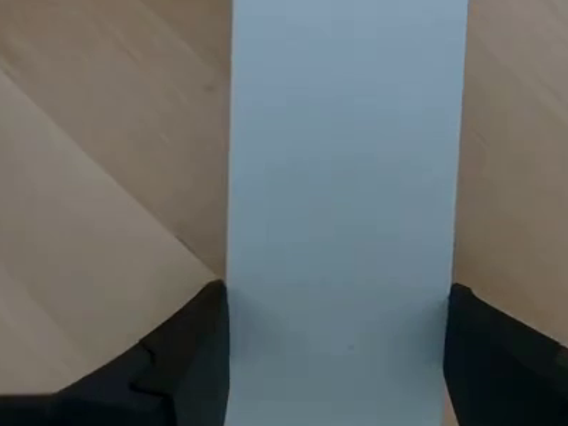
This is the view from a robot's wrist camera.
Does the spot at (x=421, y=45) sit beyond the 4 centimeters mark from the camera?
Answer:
yep
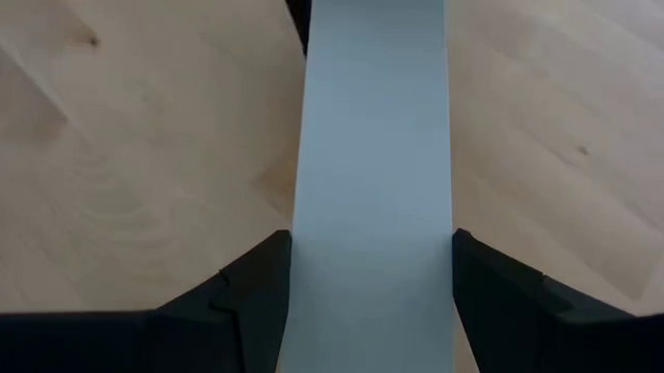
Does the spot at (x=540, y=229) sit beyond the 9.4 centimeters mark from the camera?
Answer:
yep
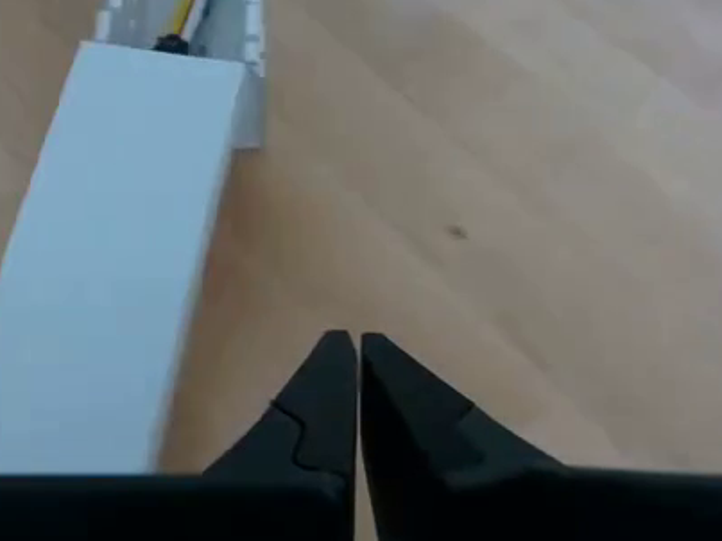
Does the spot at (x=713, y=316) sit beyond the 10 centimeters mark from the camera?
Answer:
yep
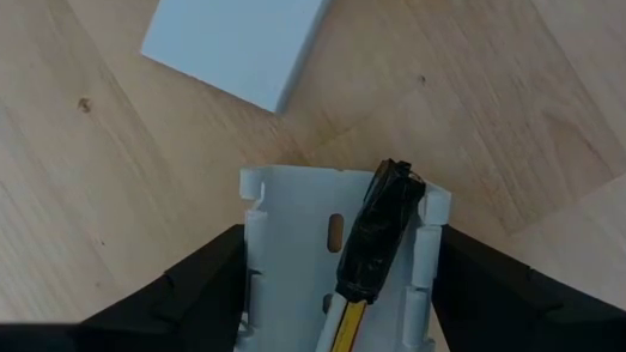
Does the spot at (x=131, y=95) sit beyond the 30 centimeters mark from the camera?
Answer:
nope
